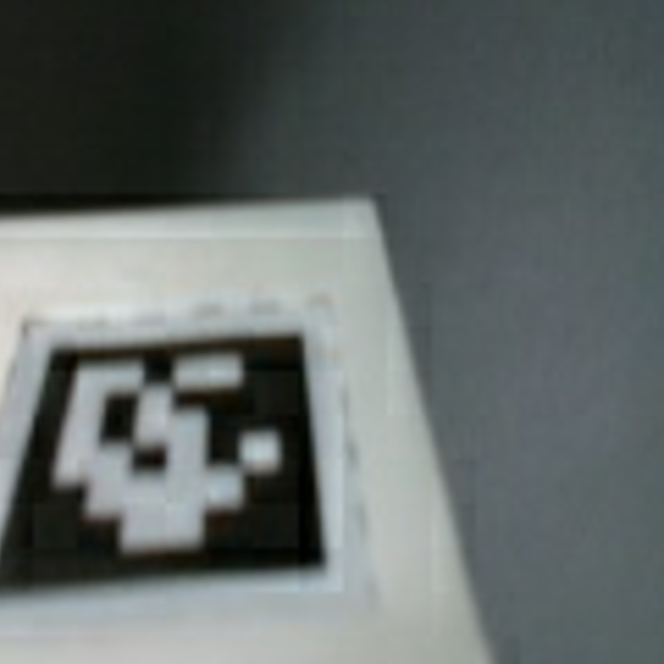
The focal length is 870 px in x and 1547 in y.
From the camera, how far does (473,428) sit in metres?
0.131

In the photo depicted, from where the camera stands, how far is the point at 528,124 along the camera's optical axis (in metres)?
0.121

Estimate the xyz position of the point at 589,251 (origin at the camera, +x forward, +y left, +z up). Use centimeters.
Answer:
(12.7, -3.6, 0.6)

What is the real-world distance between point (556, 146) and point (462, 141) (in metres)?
0.013

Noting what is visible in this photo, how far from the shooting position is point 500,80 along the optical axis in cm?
11.9

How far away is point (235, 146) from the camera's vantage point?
0.115 metres

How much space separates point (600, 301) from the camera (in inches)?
5.09

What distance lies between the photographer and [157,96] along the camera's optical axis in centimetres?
11.1

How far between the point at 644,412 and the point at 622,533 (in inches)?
0.47

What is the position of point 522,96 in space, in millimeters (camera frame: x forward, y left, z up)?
(120, -26, 18)

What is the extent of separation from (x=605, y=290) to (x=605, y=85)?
0.017 m

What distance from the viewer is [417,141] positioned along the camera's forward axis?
11.9cm

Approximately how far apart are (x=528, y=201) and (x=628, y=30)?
0.059 ft

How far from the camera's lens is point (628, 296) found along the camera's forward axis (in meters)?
0.130

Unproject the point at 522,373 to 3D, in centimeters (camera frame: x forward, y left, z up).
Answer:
(13.0, -2.8, -0.3)

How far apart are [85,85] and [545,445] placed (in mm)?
73

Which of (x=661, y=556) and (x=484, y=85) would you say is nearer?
(x=484, y=85)

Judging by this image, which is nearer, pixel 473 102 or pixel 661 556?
pixel 473 102

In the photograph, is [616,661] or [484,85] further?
[616,661]

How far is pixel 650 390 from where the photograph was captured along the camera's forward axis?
0.440ft

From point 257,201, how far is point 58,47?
2.8 cm
